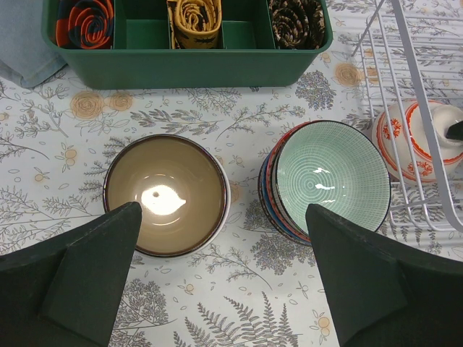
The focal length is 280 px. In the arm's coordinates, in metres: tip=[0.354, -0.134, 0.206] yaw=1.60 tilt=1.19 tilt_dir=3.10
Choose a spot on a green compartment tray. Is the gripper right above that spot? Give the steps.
Green compartment tray: at (140, 61)
Where the gripper would land: (204, 234)
Gap right in the image ≈ -0.073 m
Gap up in the image ≈ 0.177 m
Image right, in the arm's axes = (cos(yaw), sin(yaw)) = (cos(1.60), sin(1.60)) = (-0.029, 1.000)
Image up, in the arm's axes = (-sin(yaw), cos(yaw)) = (-1.000, -0.029)
Move = gap right × image right + gap up × image up = -0.073 × (-0.029, 1.000) + 0.177 × (-1.000, -0.029) = (-0.175, -0.078) m
Target = tip + move = (0.354, -0.134) + (-0.175, -0.078) = (0.179, -0.212) m
Length of the move = √((-0.175)² + (-0.078)²) = 0.192 m
Lined up (within 0.02 m)? 0.192 ≥ 0.02, so no
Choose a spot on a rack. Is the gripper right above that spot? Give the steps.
Rack: at (414, 61)
Where the gripper would land: (204, 234)
Gap right in the image ≈ 0.201 m
Gap up in the image ≈ 0.167 m
Image right, in the arm's axes = (cos(yaw), sin(yaw)) = (cos(1.60), sin(1.60)) = (-0.029, 1.000)
Image up, in the arm's axes = (-sin(yaw), cos(yaw)) = (-1.000, -0.029)
Move = gap right × image right + gap up × image up = 0.201 × (-0.029, 1.000) + 0.167 × (-1.000, -0.029) = (-0.173, 0.196) m
Target = tip + move = (0.354, -0.134) + (-0.173, 0.196) = (0.181, 0.062) m
Length of the move = √((-0.173)² + 0.196²) = 0.261 m
Lined up (within 0.02 m)? 0.261 ≥ 0.02, so no
